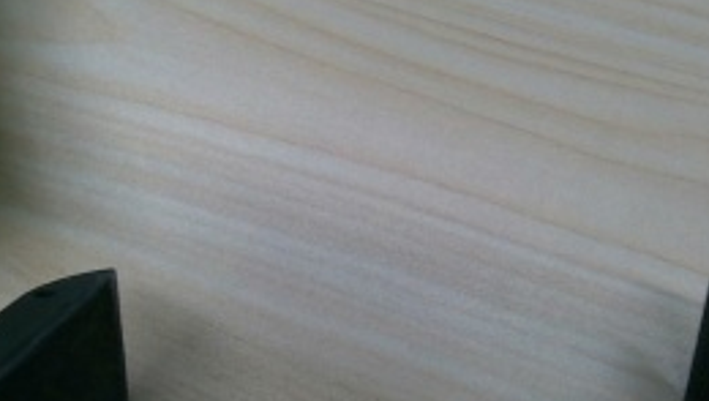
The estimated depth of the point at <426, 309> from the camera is 10.1 cm.
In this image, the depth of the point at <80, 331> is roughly 6.7 cm.
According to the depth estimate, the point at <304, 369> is 9.5 cm from the camera.
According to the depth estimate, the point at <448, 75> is 13.1 cm from the camera.
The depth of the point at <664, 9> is 14.2 cm.
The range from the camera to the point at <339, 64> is 13.2 cm.
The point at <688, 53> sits 13.5 cm from the camera.
